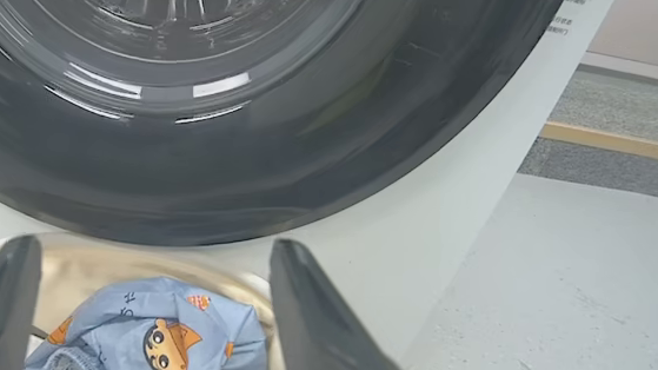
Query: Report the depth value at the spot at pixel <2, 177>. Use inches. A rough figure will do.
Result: The depth is 16 in.
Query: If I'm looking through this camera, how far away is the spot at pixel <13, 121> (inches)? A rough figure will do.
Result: The camera is 15 in from the spot at pixel <13, 121>.
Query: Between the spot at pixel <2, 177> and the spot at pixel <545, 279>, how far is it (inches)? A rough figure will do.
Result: It comes to 32 in.
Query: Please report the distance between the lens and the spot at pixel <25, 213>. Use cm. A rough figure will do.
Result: The spot at pixel <25, 213> sits about 42 cm away.
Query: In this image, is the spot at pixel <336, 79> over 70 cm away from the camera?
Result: no
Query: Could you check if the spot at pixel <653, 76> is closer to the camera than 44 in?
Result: no
